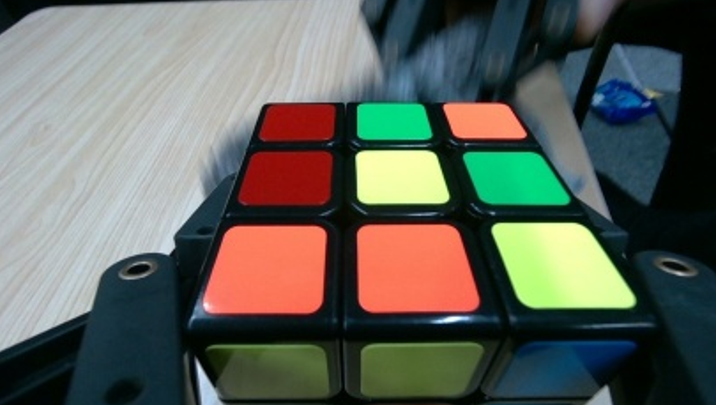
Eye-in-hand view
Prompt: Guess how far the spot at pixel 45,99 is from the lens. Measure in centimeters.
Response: approximately 34.8cm

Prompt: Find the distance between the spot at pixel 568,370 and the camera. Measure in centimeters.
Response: approximately 6.4cm

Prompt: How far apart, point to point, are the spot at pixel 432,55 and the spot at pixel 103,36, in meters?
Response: approximately 0.440m

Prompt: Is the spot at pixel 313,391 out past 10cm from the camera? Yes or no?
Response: no

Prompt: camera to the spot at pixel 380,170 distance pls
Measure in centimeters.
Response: approximately 8.3cm

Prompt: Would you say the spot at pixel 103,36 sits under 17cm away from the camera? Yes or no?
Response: no

